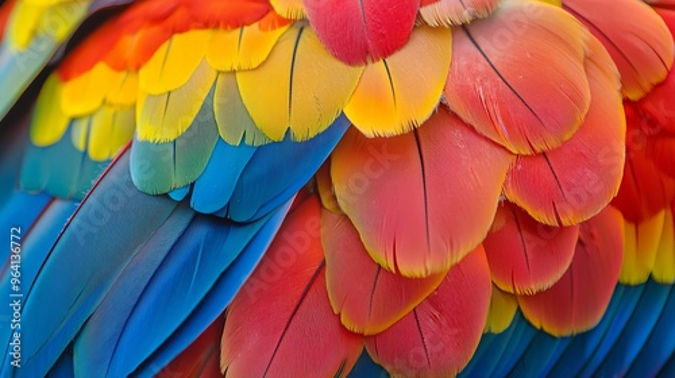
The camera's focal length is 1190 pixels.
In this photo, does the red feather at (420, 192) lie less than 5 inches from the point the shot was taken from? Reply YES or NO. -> NO
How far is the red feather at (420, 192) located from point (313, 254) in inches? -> around 0.9 inches
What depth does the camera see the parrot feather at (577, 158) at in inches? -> around 8.6 inches
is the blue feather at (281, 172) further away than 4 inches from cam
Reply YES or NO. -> YES
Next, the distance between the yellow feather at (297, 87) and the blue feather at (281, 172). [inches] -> around 0.6 inches
